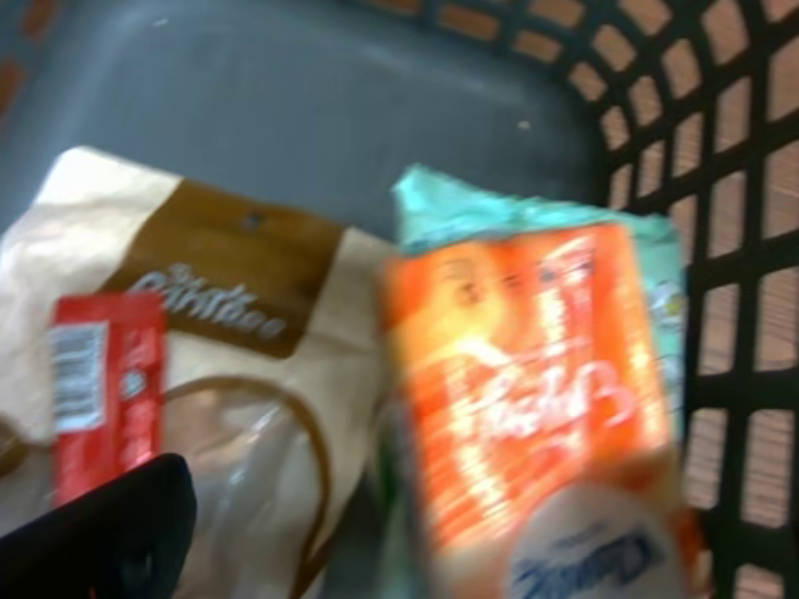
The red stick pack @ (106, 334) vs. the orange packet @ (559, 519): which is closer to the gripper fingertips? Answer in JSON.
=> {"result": "orange packet"}
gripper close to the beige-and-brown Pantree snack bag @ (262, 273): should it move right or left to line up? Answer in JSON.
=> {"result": "left"}
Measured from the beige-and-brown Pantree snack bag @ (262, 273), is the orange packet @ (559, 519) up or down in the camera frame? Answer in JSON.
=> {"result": "down"}
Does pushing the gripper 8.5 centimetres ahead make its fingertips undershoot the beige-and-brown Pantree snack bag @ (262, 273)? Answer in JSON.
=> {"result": true}
